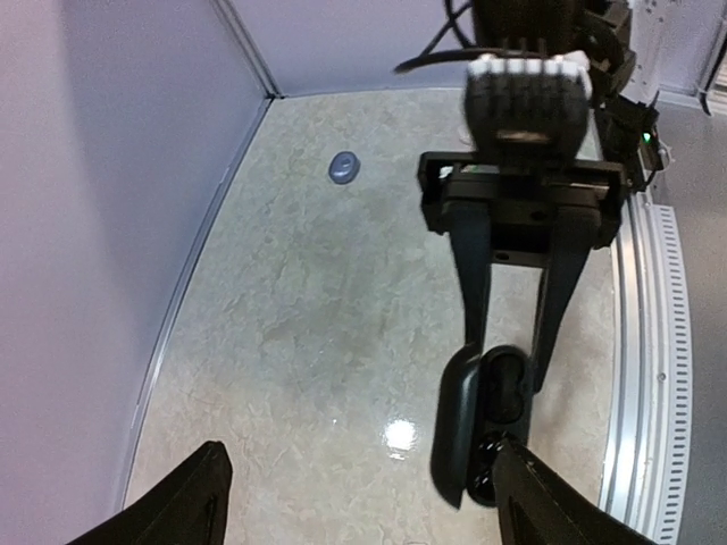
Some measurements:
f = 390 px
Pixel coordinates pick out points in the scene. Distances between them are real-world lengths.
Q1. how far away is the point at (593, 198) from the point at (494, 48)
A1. 0.090 meters

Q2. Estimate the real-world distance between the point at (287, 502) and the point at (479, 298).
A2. 0.453 meters

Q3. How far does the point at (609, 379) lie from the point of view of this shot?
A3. 0.419 meters

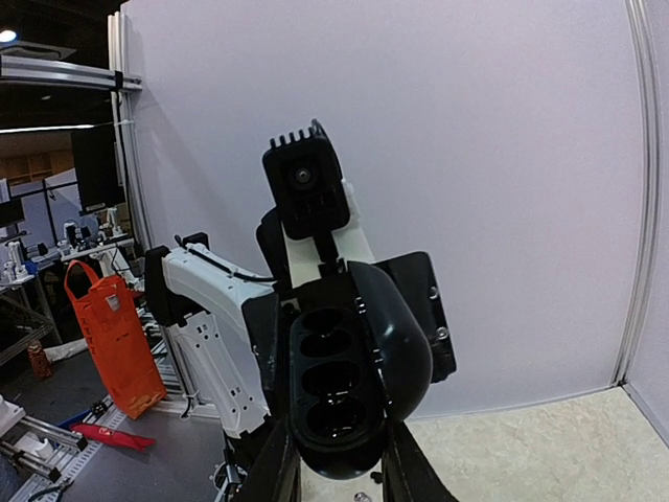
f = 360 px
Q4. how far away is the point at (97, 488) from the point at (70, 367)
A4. 2.715 meters

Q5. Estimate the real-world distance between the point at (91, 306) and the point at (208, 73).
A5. 0.530 meters

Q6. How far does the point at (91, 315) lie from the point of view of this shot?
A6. 0.634 meters

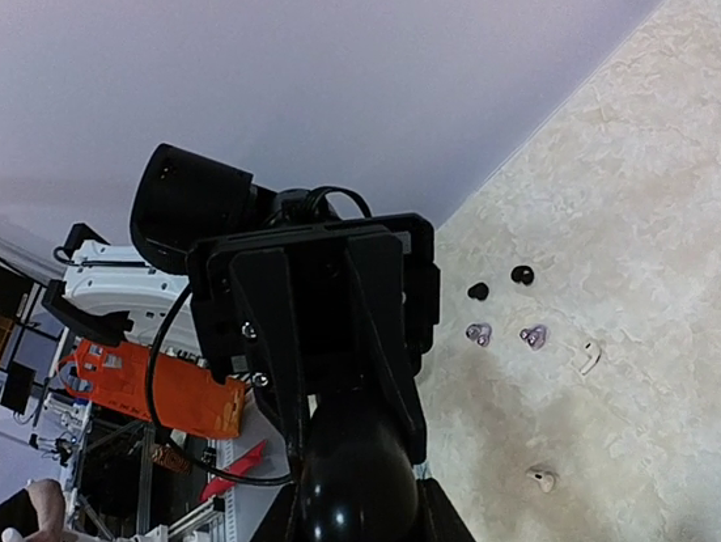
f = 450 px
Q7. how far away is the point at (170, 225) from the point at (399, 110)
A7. 0.414 meters

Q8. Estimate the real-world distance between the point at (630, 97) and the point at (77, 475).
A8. 3.634 meters

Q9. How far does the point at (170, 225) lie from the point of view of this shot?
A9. 0.224 meters

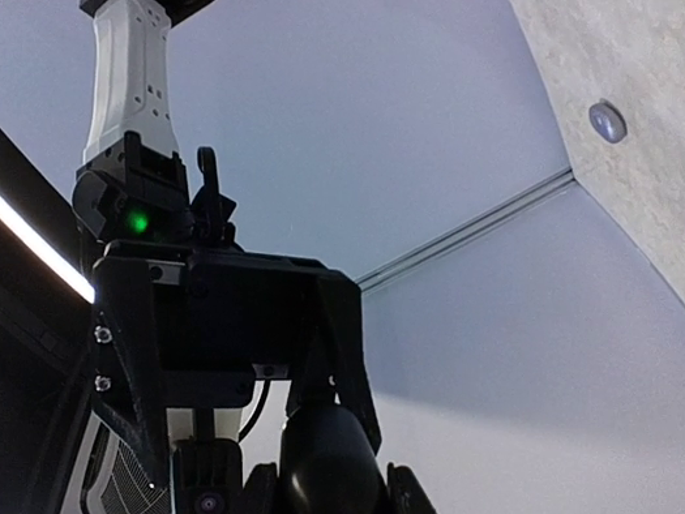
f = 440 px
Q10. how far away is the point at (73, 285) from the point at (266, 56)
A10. 1.775 meters

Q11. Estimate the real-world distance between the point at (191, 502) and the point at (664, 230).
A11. 0.615 meters

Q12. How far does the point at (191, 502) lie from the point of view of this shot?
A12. 0.184 meters

